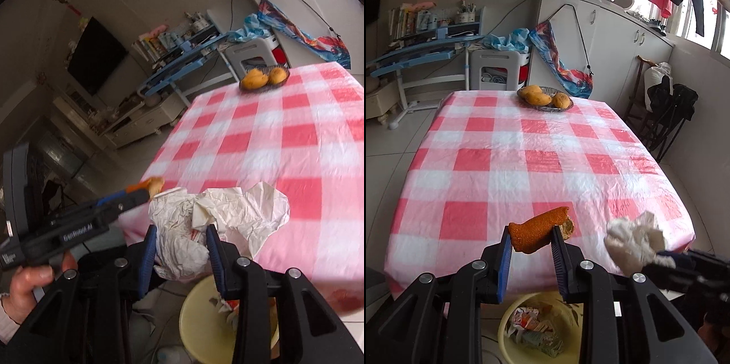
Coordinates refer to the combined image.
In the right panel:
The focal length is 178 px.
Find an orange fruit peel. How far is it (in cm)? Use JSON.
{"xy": [537, 228], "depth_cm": 11.6}
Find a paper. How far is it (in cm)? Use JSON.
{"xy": [634, 241], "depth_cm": 10.8}
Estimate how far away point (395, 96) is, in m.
1.033
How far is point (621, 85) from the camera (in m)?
1.145
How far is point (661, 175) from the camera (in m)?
0.308
